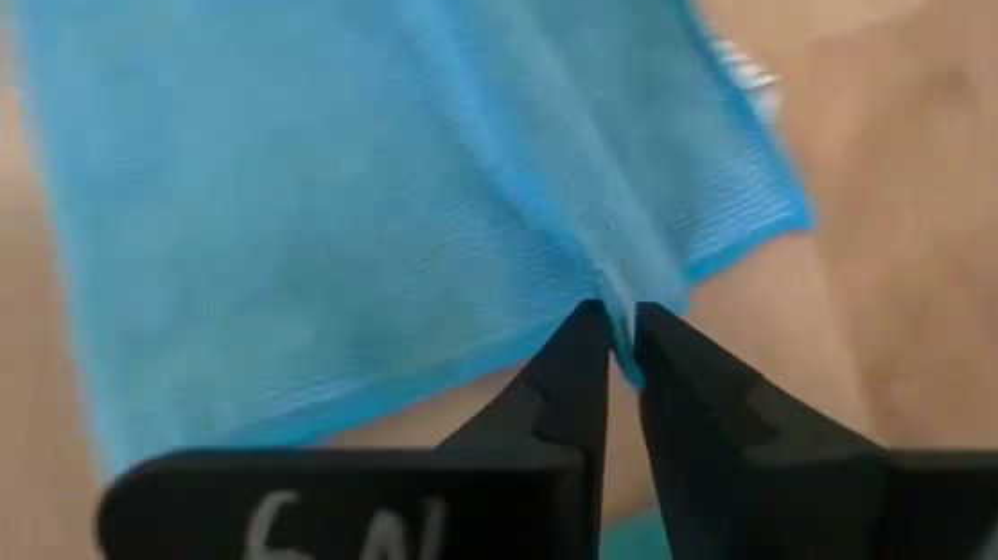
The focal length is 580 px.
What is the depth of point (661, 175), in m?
0.15
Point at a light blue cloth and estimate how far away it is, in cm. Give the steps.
Location: (401, 135)
Opposite edges: (51, 197), (721, 72)
Apparent size = sqrt((721 - 51)**2 + (197 - 72)**2) = 682 px
True size ~ 19.8 cm
Distance from the camera = focal length * true size / apparent size = 580 * 19.8 / 682 = 16.8 cm
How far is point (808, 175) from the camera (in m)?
0.15
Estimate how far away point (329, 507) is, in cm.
3.4
